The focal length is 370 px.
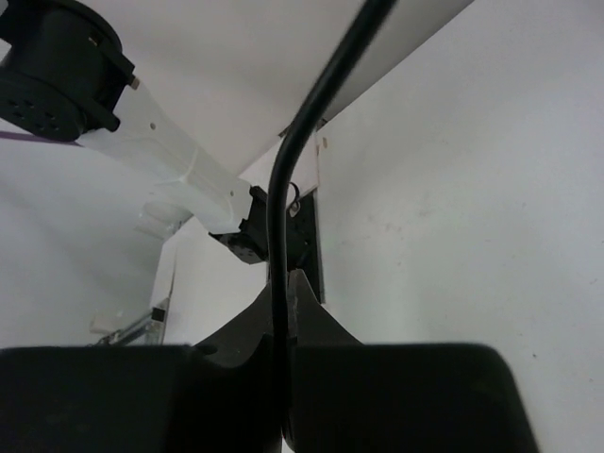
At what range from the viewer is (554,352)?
0.281 metres

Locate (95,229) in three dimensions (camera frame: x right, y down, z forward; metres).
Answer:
(-0.580, 0.001, 1.032)

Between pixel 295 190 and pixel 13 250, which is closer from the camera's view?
pixel 295 190

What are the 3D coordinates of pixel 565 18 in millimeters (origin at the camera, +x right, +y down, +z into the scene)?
(277, -223, 390)

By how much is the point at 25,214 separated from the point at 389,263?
97.1 centimetres

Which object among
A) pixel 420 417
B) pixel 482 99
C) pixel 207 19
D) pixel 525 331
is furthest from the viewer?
pixel 207 19

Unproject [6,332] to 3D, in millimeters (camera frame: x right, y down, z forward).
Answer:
(-894, 310, 1107)

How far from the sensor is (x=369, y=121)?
57.8 cm

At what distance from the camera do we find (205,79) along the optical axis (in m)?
0.668

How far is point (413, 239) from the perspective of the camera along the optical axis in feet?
1.390

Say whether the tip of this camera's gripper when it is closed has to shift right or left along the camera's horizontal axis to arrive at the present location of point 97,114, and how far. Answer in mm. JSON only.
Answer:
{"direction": "left", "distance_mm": 157}

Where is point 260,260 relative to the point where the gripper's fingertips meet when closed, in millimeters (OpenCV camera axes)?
(-55, 23, 360)

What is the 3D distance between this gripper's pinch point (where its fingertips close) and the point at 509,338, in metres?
0.249

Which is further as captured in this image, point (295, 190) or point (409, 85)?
point (295, 190)

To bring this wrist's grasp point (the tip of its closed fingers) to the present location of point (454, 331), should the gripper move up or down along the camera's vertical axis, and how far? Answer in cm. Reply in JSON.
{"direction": "down", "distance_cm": 7.6}

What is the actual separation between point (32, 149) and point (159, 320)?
0.461m

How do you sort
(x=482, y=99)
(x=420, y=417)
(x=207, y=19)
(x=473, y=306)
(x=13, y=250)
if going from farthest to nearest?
(x=13, y=250) → (x=207, y=19) → (x=482, y=99) → (x=473, y=306) → (x=420, y=417)

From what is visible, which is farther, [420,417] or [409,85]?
[409,85]

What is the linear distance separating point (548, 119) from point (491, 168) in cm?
6.7

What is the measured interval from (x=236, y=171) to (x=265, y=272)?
0.329 m

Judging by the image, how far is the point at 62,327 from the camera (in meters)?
1.258

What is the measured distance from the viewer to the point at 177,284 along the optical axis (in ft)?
2.898

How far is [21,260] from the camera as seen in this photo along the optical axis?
43.37 inches

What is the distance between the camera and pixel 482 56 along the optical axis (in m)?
0.456

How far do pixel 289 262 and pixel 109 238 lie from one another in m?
0.762

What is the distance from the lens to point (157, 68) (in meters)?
0.643

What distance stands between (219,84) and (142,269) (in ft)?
2.502
